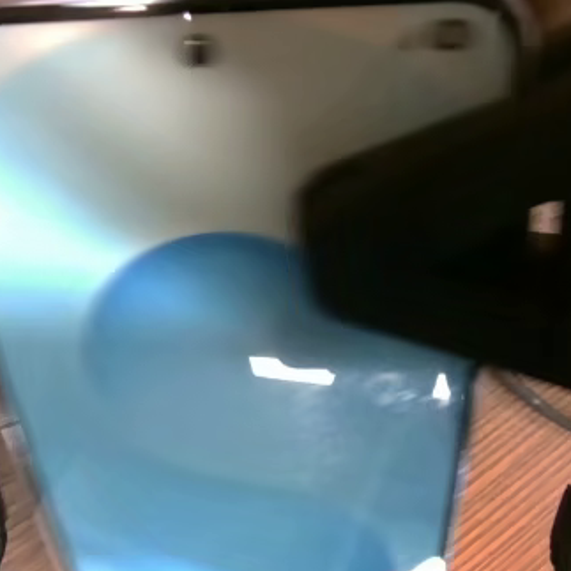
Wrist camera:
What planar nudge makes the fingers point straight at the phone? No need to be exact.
The move is 20 mm to the left and 62 mm up.
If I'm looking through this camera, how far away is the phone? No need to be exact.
The depth is 72 mm.
